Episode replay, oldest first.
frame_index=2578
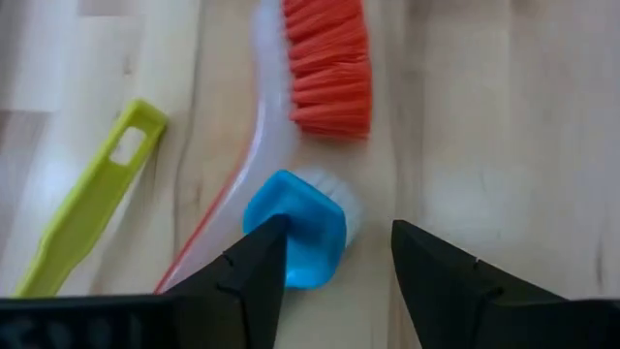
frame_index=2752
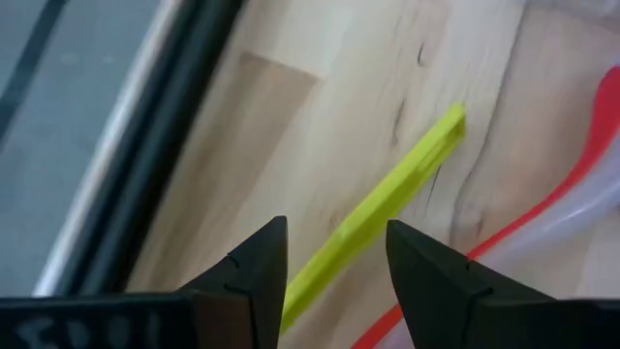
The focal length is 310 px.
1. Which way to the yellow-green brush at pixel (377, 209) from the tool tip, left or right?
From what I can see, right.
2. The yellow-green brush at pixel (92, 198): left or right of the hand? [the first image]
I'm going with left.
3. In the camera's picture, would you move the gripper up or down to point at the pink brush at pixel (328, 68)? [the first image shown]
The answer is up.
